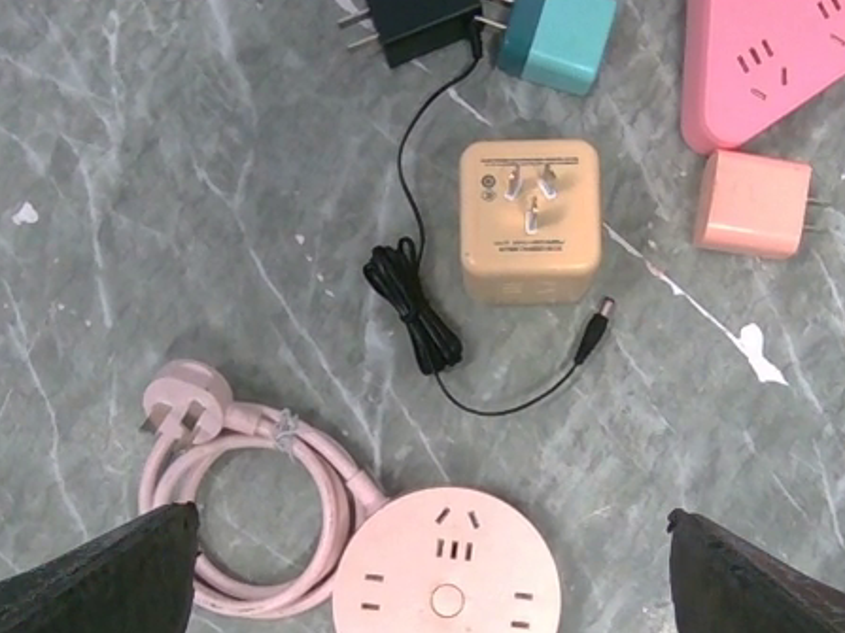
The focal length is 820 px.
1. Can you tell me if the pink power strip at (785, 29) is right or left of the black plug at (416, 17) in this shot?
right
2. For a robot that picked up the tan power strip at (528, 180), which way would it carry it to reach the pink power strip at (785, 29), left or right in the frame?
right
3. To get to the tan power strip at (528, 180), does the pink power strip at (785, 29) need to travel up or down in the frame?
down
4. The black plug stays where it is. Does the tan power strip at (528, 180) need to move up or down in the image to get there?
up
